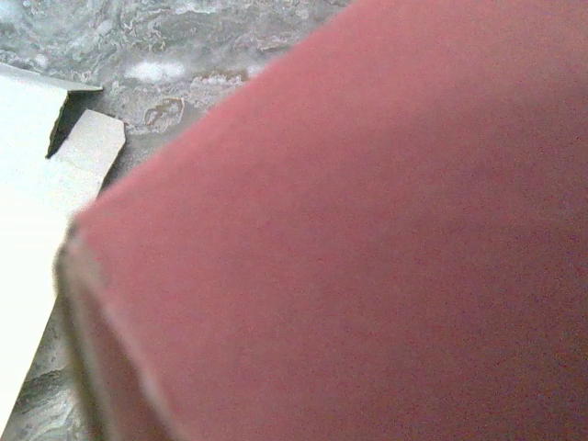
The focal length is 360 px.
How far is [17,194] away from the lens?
159mm

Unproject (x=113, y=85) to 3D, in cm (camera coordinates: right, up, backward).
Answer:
(-9.8, 7.1, -18.9)

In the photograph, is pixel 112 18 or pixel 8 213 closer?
pixel 8 213

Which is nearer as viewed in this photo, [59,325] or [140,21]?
[59,325]

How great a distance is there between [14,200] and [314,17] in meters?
0.164

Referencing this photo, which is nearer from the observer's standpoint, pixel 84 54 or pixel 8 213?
pixel 8 213

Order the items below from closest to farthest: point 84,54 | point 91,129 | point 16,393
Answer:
point 16,393 → point 91,129 → point 84,54

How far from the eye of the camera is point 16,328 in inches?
6.01

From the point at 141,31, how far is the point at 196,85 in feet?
0.161

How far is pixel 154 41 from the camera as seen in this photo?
190mm

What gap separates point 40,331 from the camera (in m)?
0.154

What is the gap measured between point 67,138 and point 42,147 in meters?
0.011

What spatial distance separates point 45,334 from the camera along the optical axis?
168 mm

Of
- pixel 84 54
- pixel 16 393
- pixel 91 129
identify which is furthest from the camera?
pixel 84 54

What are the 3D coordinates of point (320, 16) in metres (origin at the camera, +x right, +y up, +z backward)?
(0.011, 0.101, -0.177)

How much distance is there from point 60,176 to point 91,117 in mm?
36

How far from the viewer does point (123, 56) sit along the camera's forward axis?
0.191 meters

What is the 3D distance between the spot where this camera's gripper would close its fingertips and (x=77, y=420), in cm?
13.1

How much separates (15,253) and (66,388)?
6.5 centimetres

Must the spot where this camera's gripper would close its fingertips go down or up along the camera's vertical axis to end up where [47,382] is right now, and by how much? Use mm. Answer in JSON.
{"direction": "down", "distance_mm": 39}

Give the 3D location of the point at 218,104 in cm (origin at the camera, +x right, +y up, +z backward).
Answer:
(-3.9, 5.7, -17.6)

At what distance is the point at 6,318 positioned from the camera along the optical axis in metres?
0.152

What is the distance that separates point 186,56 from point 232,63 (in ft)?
0.085

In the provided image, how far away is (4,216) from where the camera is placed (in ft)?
0.517

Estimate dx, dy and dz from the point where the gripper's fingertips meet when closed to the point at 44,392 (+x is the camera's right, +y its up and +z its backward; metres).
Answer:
(-0.118, -0.044, -0.070)

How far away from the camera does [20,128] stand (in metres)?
0.163
